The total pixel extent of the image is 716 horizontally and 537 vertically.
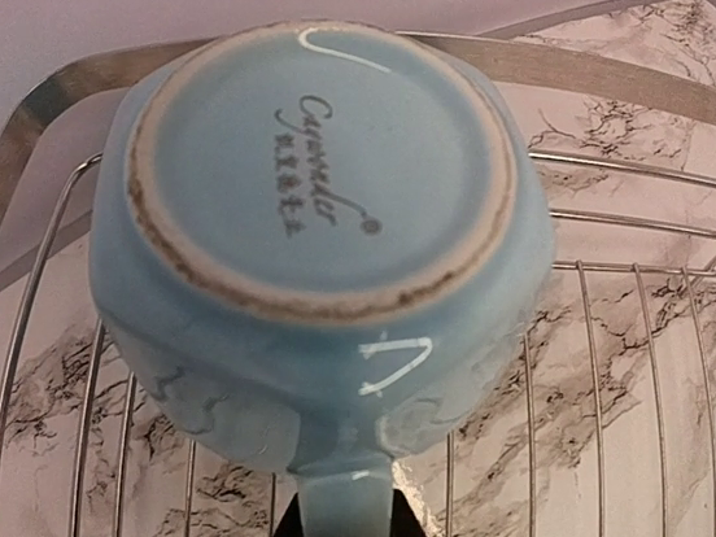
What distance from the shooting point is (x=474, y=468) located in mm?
159

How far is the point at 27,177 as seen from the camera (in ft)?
0.593

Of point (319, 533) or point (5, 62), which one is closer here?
point (319, 533)

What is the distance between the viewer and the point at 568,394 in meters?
0.170

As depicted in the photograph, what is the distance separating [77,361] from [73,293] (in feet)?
0.120

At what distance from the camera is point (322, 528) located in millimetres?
62

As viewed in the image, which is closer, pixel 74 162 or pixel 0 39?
pixel 0 39

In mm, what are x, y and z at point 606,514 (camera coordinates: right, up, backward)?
(108, -104, -147)

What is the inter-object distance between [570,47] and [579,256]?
18.3 centimetres

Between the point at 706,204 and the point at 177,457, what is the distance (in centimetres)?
32.4

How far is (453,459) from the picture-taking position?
0.160 metres

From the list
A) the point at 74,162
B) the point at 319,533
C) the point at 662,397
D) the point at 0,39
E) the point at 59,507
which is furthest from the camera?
the point at 74,162

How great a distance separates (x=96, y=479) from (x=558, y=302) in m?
0.224

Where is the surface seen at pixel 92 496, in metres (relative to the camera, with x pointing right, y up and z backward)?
(-0.116, -0.099, -0.149)

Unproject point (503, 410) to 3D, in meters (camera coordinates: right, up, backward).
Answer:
(0.061, -0.058, -0.169)

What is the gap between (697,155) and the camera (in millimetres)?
234

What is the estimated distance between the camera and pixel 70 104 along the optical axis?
0.334 ft

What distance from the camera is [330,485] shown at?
0.193 ft

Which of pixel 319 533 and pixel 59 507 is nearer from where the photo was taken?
pixel 319 533

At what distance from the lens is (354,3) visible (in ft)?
0.717

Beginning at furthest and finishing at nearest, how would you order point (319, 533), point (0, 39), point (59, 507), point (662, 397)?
point (662, 397) > point (59, 507) > point (0, 39) > point (319, 533)

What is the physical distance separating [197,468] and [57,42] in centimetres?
19.3

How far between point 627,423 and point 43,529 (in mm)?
272
